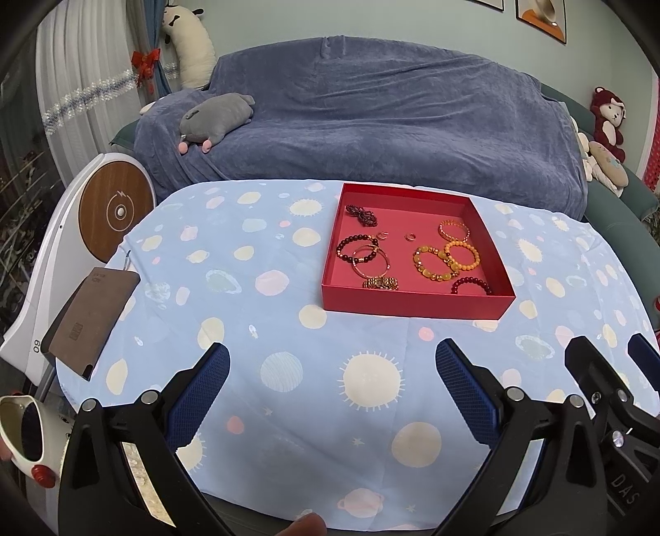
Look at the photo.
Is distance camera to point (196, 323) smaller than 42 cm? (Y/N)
Y.
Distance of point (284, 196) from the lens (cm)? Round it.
51 cm.
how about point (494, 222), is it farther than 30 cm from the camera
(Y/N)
Y.
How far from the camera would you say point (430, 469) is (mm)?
I'd say 171 mm.
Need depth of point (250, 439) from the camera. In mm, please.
Roughly 199 mm.
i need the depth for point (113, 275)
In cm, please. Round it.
Depth: 34 cm.
